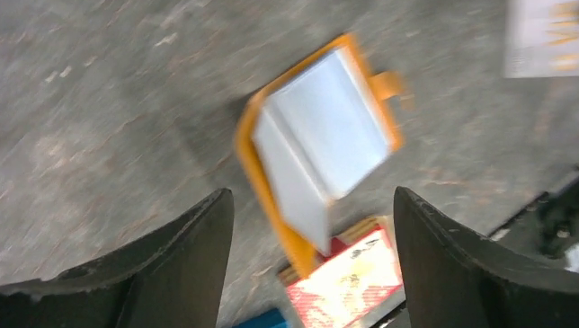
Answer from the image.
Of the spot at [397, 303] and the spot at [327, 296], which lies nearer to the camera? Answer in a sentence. For the spot at [397, 303] versus the spot at [327, 296], closer to the camera is the spot at [327, 296].
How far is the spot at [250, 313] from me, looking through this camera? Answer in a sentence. The camera is separated from the spot at [250, 313] by 30.0 cm.
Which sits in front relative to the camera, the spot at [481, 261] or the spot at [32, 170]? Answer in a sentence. Of the spot at [481, 261] and the spot at [32, 170], the lower depth value goes to the spot at [481, 261].
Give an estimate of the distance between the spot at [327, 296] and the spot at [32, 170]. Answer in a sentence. Taking depth into account, the spot at [327, 296] and the spot at [32, 170] are 21.2 cm apart.
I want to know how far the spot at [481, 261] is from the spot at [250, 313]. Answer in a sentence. The estimated distance from the spot at [250, 313] to the spot at [481, 261] is 25.1 cm.
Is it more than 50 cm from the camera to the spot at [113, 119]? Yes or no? no
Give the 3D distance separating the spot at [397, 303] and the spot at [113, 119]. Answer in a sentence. The straight-line distance between the spot at [397, 303] and the spot at [113, 119] is 28.5 cm.
